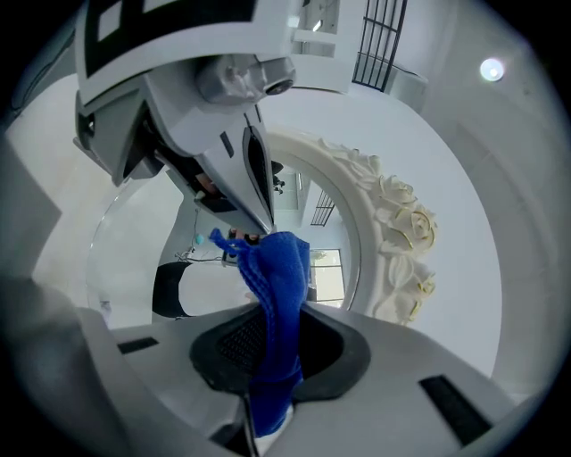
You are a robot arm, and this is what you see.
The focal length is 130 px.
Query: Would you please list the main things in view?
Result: Robot gripper, blue cloth, round mirror, white sculpted flowers
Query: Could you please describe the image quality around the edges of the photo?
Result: The photo has a wide fisheye look, with dark, blurry corners.
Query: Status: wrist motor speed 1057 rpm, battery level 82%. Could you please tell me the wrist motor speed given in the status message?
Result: The wrist motor speed is 1057 rpm.
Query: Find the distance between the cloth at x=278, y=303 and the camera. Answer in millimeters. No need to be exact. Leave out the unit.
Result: 80
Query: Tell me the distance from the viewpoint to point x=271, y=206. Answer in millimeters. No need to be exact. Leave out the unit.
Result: 126
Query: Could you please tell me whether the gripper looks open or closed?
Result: Closed, or nearly closed
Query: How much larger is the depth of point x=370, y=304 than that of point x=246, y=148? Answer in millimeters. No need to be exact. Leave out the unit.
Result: 24
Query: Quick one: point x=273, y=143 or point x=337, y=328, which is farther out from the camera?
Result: point x=273, y=143
